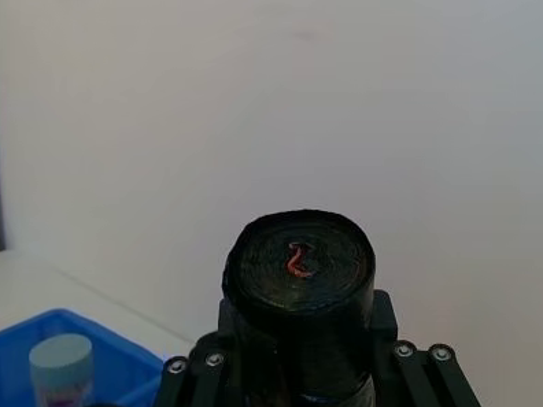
**Question:** Could you tell me the width of the pale blue-grey lid?
**Answer:** 1.8 inches

